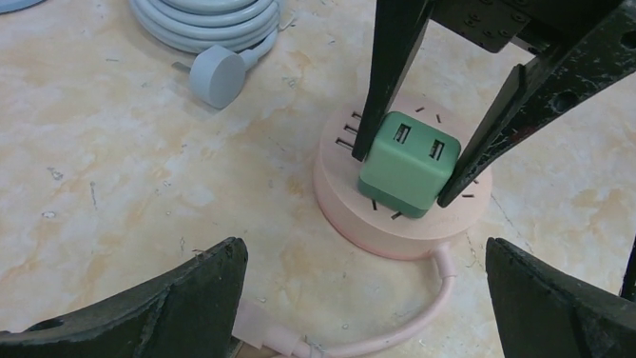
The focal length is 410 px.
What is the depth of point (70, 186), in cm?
22.2
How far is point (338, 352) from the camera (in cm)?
19.9
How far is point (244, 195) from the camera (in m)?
0.243
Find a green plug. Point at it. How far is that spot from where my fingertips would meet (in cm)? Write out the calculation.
Where the fingertips would meet: pixel (364, 247), depth ≈ 14.9 cm
Green plug: pixel (412, 158), depth ≈ 18.9 cm
Forward = object depth − fingertip depth = 18.9 − 14.9 = 4.0 cm
Right of the fingertips ≈ 2.2 cm
Down from the fingertips ≈ -3.6 cm
Distance = √(forward² + right² + down²) = √(4.0² + 2.2² + (-3.6)²) = 5.8 cm
